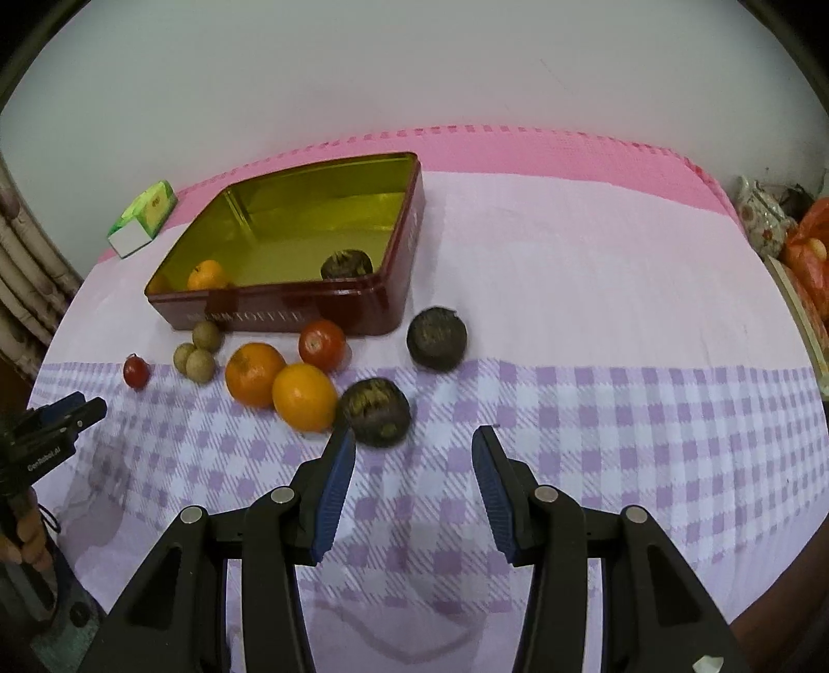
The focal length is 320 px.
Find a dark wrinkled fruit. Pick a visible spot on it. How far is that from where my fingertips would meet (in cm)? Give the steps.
Where the fingertips would meet: pixel (414, 439), depth ~ 12.9 cm
Dark wrinkled fruit: pixel (346, 265), depth ~ 21.9 cm
Ahead = object depth - fingertip depth = 21.9 - 12.9 = 9.0 cm
Right of the fingertips ~ -4.8 cm
Down from the fingertips ~ -9.8 cm
Total distance = sqrt(ahead**2 + right**2 + down**2) = sqrt(9.0**2 + (-4.8)**2 + (-9.8)**2) = 14.1 cm
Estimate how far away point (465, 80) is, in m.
0.33
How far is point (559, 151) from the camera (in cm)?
33.1
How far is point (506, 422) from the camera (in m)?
0.17
